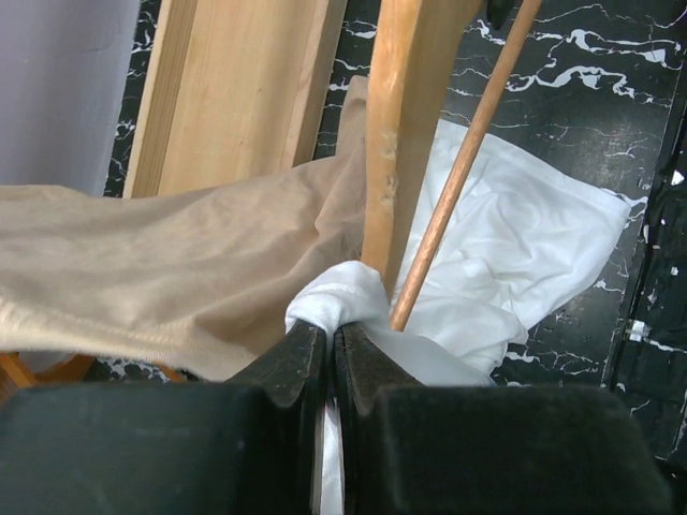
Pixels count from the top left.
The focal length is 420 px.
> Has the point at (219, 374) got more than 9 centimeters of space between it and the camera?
Yes.
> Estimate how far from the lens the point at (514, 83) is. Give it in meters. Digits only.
0.468
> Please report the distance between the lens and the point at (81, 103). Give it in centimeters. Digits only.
59.6
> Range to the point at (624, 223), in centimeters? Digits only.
43.3
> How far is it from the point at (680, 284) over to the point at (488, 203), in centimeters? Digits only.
20.4
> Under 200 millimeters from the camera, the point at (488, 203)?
No.
